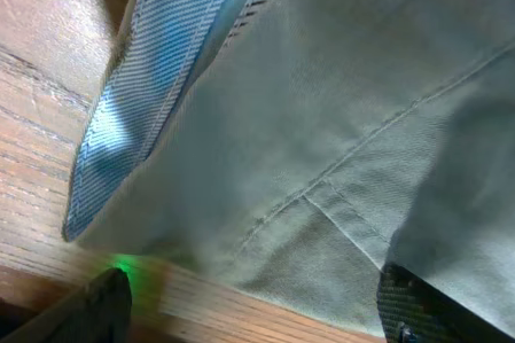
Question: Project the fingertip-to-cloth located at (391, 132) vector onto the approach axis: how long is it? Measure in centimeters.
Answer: 1.2 centimeters

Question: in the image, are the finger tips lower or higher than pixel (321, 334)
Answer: higher

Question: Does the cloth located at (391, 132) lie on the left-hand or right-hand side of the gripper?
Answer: right

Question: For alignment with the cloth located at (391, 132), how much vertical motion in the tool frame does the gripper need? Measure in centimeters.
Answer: 3.8 centimeters up

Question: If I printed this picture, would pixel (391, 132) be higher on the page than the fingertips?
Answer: yes

